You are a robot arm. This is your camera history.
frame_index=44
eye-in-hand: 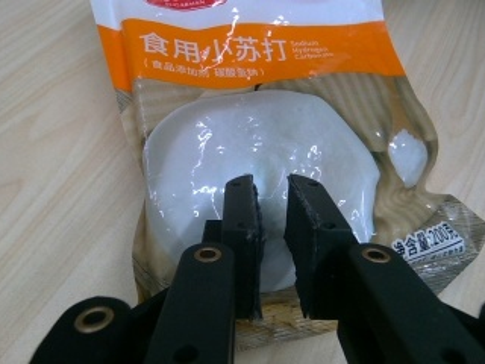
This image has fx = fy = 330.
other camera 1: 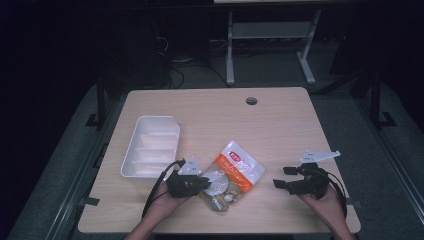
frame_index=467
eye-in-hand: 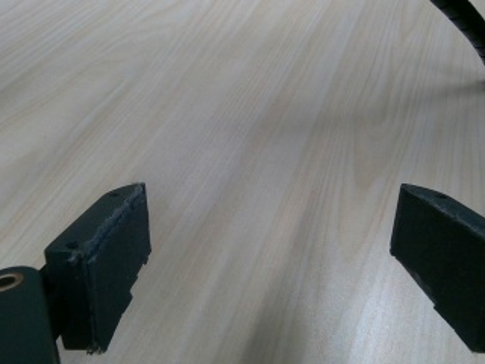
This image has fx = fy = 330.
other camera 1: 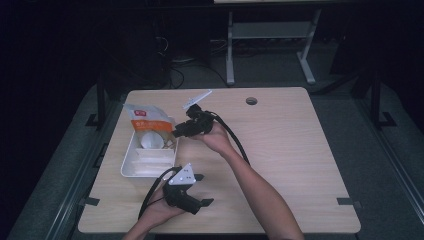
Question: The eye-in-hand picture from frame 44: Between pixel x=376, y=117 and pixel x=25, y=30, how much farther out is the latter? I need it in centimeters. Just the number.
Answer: 4.5

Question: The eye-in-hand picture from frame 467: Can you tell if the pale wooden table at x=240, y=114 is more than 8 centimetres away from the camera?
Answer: yes

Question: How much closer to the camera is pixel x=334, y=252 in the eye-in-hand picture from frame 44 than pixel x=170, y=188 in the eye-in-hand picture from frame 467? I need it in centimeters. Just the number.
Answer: 9.6

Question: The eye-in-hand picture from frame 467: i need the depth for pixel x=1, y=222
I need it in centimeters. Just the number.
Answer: 15.5

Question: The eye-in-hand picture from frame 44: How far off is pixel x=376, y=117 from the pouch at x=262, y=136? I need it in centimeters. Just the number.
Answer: 6.2

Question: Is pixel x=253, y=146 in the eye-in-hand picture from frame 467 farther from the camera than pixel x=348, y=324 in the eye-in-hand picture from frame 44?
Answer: yes

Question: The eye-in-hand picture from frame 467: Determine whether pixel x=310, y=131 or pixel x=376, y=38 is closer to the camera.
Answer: pixel x=310, y=131

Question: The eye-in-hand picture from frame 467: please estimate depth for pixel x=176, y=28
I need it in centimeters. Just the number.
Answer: 25.0

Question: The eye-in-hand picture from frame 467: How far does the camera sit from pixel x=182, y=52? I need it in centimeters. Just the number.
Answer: 23.3

